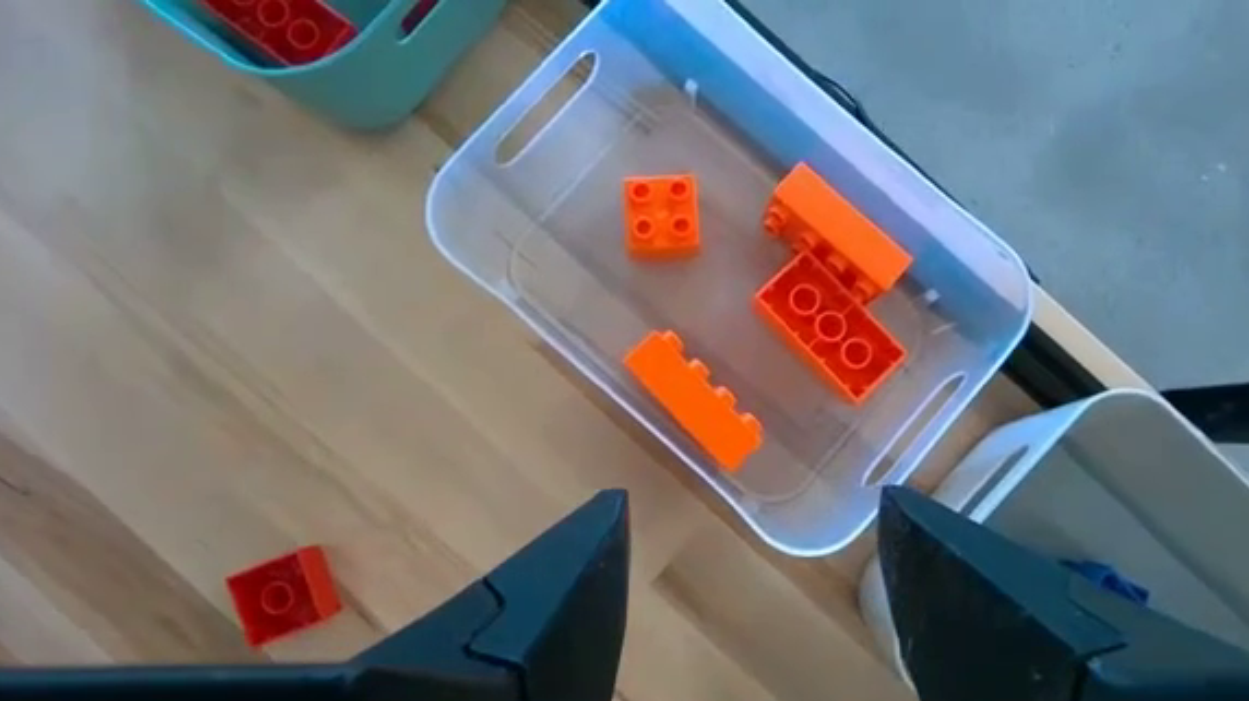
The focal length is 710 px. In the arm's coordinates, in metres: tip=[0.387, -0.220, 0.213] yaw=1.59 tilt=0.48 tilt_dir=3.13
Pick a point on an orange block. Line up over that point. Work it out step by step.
Orange block: at (728, 429)
Going straight down, the gripper lands at: (711, 493)
Offset right in the picture: about 0.006 m
Offset up in the picture: about 0.027 m
Picture right, in the arm's axes = (cos(yaw), sin(yaw)) = (cos(1.59), sin(1.59)) = (-0.019, 1.000)
Picture up, in the arm's axes = (-sin(yaw), cos(yaw)) = (-1.000, -0.019)
Move = offset right * picture right + offset up * picture up = 0.006 * (-0.019, 1.000) + 0.027 * (-1.000, -0.019) = (-0.027, 0.005) m
Goal = tip + move = (0.387, -0.220) + (-0.027, 0.005) = (0.360, -0.215) m
Length of the move = sqrt((-0.027)^2 + 0.005^2) = 0.027 m
Lined up to begin with (within 0.02 m)? 0.027 >= 0.02, so no
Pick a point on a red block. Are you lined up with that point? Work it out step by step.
Red block: at (284, 588)
Going straight down, the gripper lands at: (711, 493)
Offset right in the picture: about -0.180 m
Offset up in the picture: about -0.040 m
Picture right, in the arm's axes = (cos(yaw), sin(yaw)) = (cos(1.59), sin(1.59)) = (-0.019, 1.000)
Picture up, in the arm's axes = (-sin(yaw), cos(yaw)) = (-1.000, -0.019)
Move = offset right * picture right + offset up * picture up = -0.180 * (-0.019, 1.000) + (-0.040) * (-1.000, -0.019) = (0.043, -0.179) m
Goal = tip + move = (0.387, -0.220) + (0.043, -0.179) = (0.430, -0.399) m
Length of the move = sqrt(0.043^2 + (-0.179)^2) = 0.184 m
Lined up (within 0.02 m)? 0.184 >= 0.02, so no
